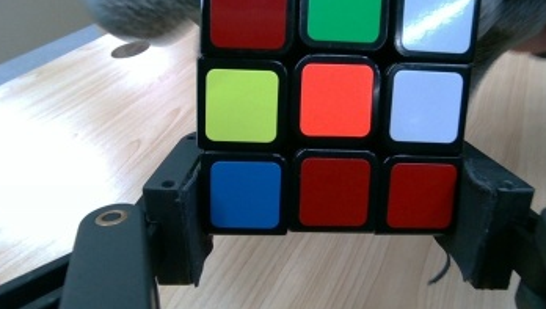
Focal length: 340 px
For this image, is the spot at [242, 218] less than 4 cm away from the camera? No.
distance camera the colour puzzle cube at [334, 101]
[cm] 8.0 cm.
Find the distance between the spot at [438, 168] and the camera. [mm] Maybe 82 mm.
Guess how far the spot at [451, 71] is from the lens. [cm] The spot at [451, 71] sits about 7.9 cm away.
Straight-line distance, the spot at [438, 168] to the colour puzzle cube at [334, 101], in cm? That's roughly 3.1 cm.
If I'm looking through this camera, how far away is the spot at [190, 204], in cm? It's 7.8 cm away.
